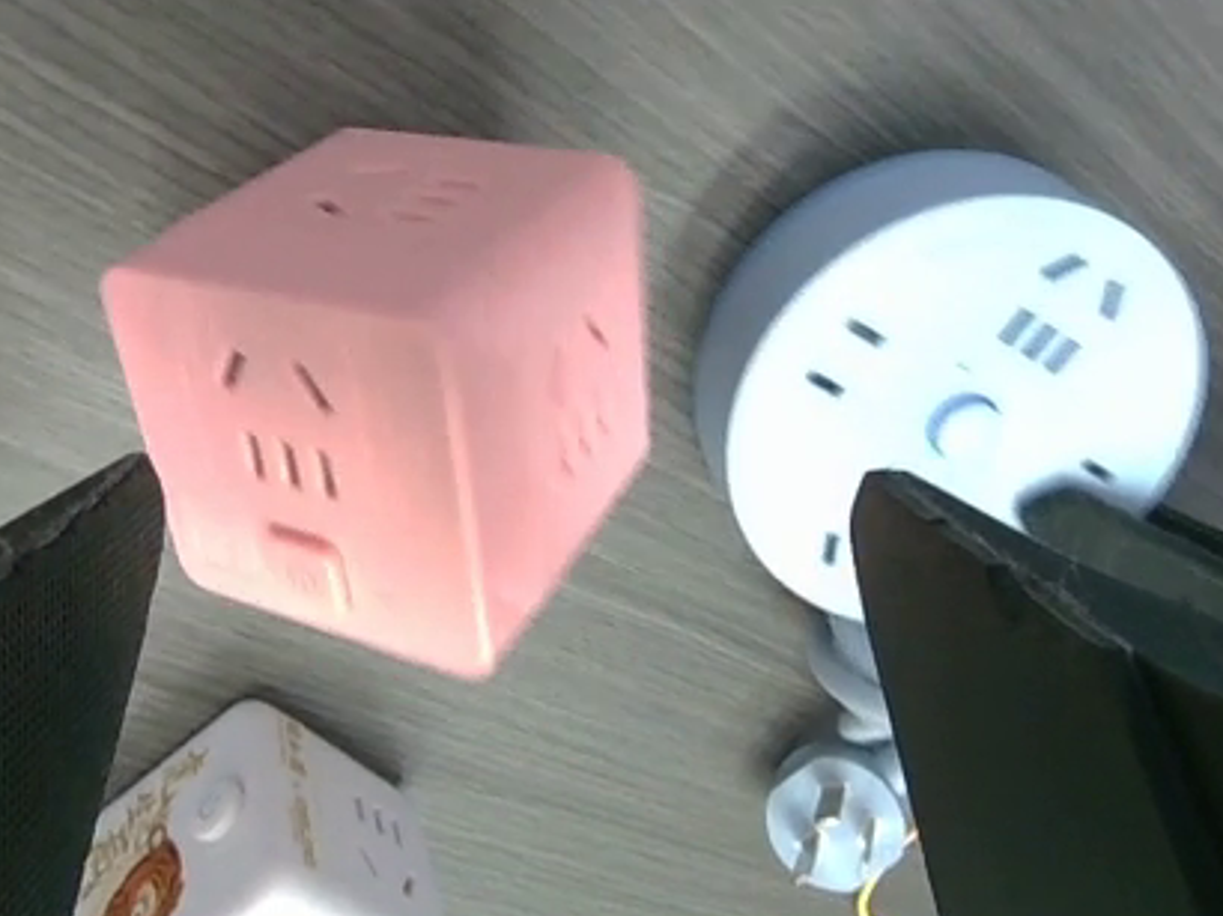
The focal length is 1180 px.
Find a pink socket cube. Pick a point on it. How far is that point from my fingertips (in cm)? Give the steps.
Where the fingertips would meet: at (519, 490), depth ≈ 14.9 cm
Pink socket cube: at (380, 353), depth ≈ 14.5 cm
Ahead = object depth - fingertip depth = 14.5 - 14.9 = -0.4 cm
Right of the fingertips ≈ -1.7 cm
Down from the fingertips ≈ -1.7 cm
Total distance = sqrt(ahead^2 + right^2 + down^2) = sqrt((-0.4)^2 + (-1.7)^2 + (-1.7)^2) = 2.4 cm
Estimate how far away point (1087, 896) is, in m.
0.091
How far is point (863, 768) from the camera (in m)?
0.304
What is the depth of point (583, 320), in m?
0.171
